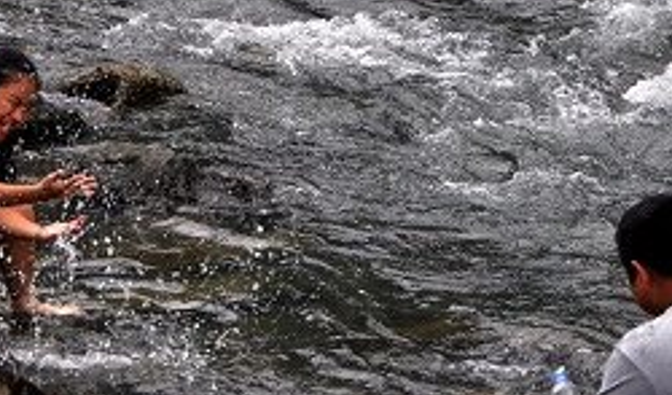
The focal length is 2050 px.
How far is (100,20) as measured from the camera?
16303mm

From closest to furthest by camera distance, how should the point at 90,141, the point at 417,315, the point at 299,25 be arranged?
1. the point at 417,315
2. the point at 90,141
3. the point at 299,25

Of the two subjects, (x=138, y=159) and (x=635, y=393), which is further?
(x=138, y=159)

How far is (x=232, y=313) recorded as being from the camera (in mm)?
10639

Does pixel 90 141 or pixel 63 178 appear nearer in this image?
pixel 63 178

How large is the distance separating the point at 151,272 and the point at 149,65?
402cm

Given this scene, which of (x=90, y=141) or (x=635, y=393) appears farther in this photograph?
(x=90, y=141)

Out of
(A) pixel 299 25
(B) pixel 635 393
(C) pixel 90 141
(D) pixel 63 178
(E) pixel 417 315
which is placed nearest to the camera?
(B) pixel 635 393

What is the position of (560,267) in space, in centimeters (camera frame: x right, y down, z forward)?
(127, 40, 1158)

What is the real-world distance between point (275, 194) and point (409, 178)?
3.21ft

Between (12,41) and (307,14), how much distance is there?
7.89ft

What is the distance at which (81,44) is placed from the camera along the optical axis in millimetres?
15639

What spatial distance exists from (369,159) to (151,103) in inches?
68.9

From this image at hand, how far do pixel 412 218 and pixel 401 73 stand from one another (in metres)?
2.91

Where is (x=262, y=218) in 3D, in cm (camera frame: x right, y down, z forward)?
(-43, 13, 1209)

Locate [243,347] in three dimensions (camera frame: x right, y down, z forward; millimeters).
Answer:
(-459, 746, 10196)

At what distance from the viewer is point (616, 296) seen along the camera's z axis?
1113 cm

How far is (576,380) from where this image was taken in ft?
32.8

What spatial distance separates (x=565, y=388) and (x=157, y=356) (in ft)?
10.6

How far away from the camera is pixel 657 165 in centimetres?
1330

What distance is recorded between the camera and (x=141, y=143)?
43.5 ft

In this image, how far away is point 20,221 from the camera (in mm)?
9756

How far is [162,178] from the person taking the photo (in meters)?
12.4
